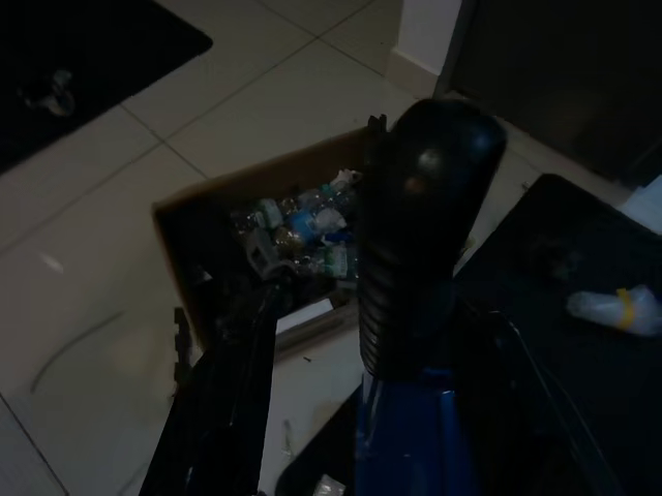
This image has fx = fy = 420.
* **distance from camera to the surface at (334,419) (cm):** 64.0
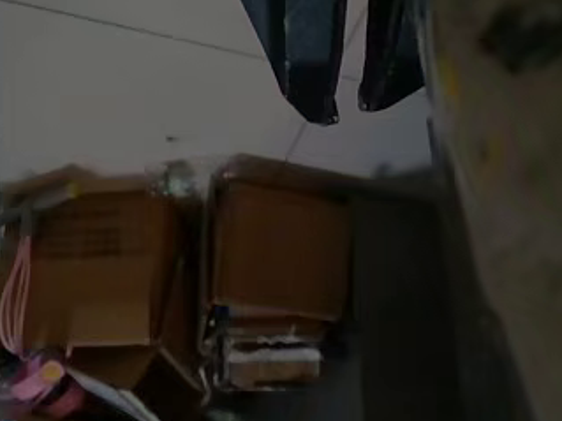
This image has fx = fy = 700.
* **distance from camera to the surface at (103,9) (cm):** 96.9
